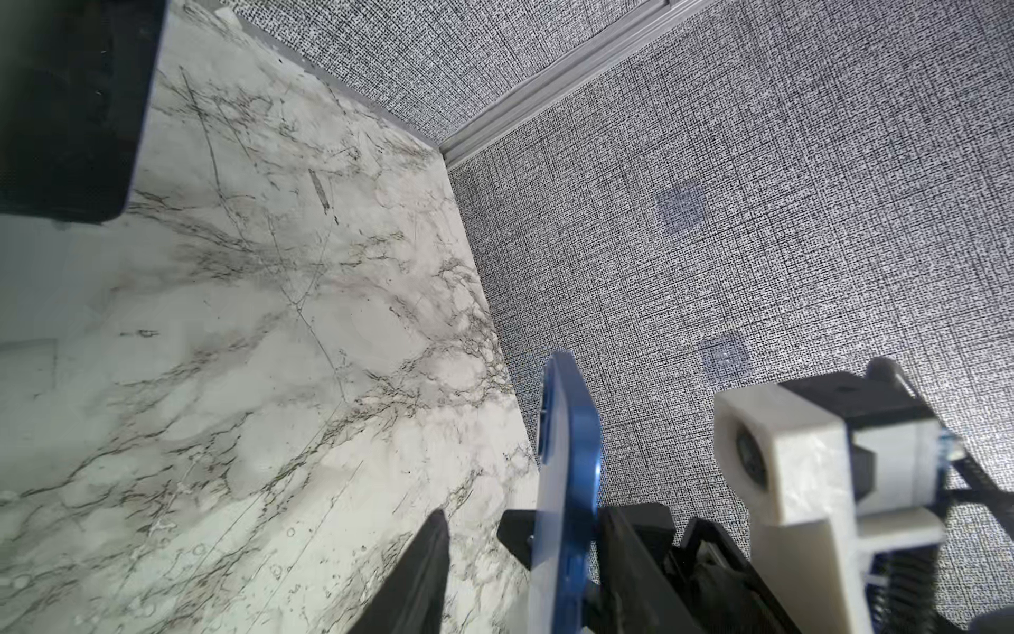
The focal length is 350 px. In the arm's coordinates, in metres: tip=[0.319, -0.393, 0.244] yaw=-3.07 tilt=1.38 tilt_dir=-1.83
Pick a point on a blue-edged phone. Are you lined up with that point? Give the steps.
Blue-edged phone: at (568, 417)
Spot straight below the gripper: (123, 598)
Gap right in the picture ≈ -0.018 m, ignoring height (the point only appears right of the landing spot because of the viewpoint)
Gap up in the picture ≈ 0.016 m
Picture right, in the arm's axes = (cos(yaw), sin(yaw)) = (cos(-3.07), sin(-3.07)) = (-0.997, -0.072)
Picture up, in the arm's axes = (-sin(yaw), cos(yaw)) = (0.072, -0.997)
Move = gap right * picture right + gap up * picture up = -0.018 * (-0.997, -0.072) + 0.016 * (0.072, -0.997) = (0.019, -0.015) m
Target = tip + move = (0.319, -0.393) + (0.019, -0.015) = (0.338, -0.408) m
Distance to move = sqrt(0.019^2 + (-0.015)^2) = 0.024 m
Lined up (within 0.02 m)? 0.024 >= 0.02, so no
